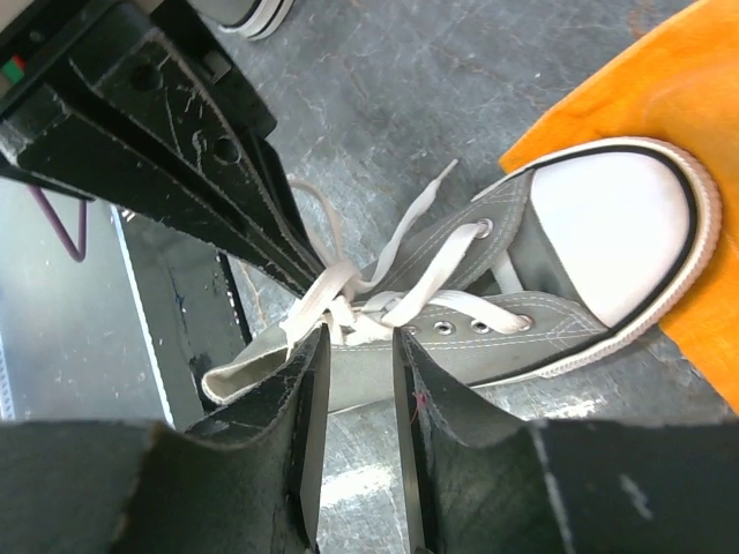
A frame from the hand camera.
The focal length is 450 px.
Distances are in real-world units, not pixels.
Find the distance between the spot at (x=374, y=423) and the spot at (x=694, y=209). Reply in plain English.
Answer:
The real-world distance between the spot at (x=374, y=423) and the spot at (x=694, y=209) is approximately 20.1 cm.
Depth estimate for the spot at (x=374, y=423), please. Reply in plain English.
Answer:
The camera's distance to the spot at (x=374, y=423) comes out to 28.1 cm.
Which is further off, the spot at (x=694, y=209) or the spot at (x=394, y=200)? Reply in plain English.
Answer:
Comparing how far the spot at (x=694, y=209) and the spot at (x=394, y=200) are from the camera, the farther is the spot at (x=394, y=200).
Is the spot at (x=293, y=66) further back in the scene than the spot at (x=709, y=313)? True or false?
Answer:
True
Depth reading at the spot at (x=565, y=117)? Reply in plain English.
Answer:
The camera is separated from the spot at (x=565, y=117) by 21.2 cm.
How far apart are the spot at (x=228, y=338) and the spot at (x=709, y=313) in real space, point to point? Reply in plain English.
Answer:
The direct distance between the spot at (x=228, y=338) and the spot at (x=709, y=313) works out to 30.7 cm.
How far back from the lens is the spot at (x=228, y=338)? Reply in plain English.
Answer:
In camera coordinates, the spot at (x=228, y=338) has a depth of 35.7 cm.
Distance between the spot at (x=293, y=66) and the spot at (x=565, y=117) please
Reply in plain English.
Answer:
The spot at (x=565, y=117) lies at a distance from the spot at (x=293, y=66) of about 19.5 cm.
